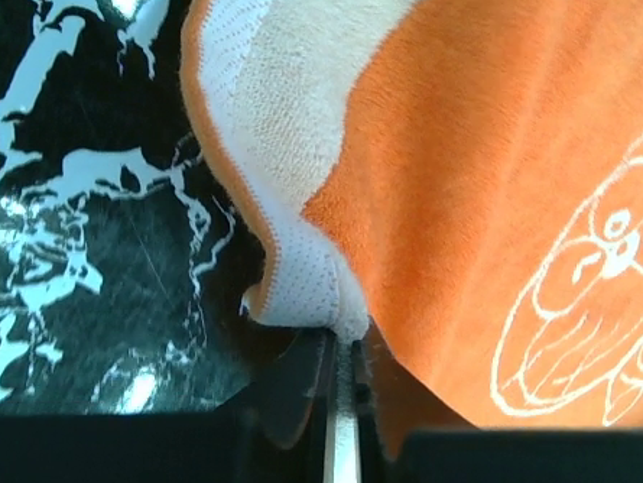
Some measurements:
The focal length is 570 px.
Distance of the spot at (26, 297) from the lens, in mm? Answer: Around 149 mm.
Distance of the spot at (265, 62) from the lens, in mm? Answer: Around 142 mm.
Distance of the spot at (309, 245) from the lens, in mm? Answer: Around 135 mm.
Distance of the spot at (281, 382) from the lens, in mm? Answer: Around 92 mm.
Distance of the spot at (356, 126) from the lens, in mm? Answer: Around 168 mm.
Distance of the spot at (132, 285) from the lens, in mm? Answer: Around 162 mm.
